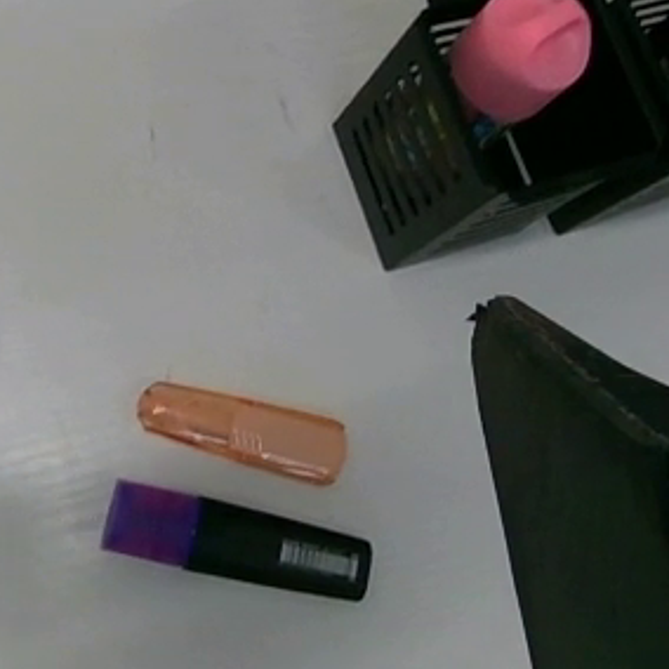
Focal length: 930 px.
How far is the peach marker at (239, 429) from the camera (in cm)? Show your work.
True size: about 8.5 cm
Edges: (140, 405), (346, 456)
Size in the image = sqrt((346 - 140)^2 + (456 - 405)^2) = 212 px
Distance from the camera = focal length * true size / size in the image = 930 * 8.5 / 212 = 37.3 cm
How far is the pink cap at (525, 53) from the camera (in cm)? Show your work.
True size: about 3.9 cm
Edges: (482, 10), (562, 90)
Size in the image = sqrt((562 - 482)^2 + (90 - 10)^2) = 113 px
Distance from the camera = focal length * true size / size in the image = 930 * 3.9 / 113 = 32.1 cm
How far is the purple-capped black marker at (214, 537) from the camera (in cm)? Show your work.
True size: about 10.3 cm
Edges: (110, 513), (367, 573)
Size in the image = sqrt((367 - 110)^2 + (573 - 513)^2) = 264 px
Distance from the camera = focal length * true size / size in the image = 930 * 10.3 / 264 = 36.3 cm
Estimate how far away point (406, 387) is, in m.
0.40
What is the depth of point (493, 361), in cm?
13.7
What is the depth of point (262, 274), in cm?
40.2
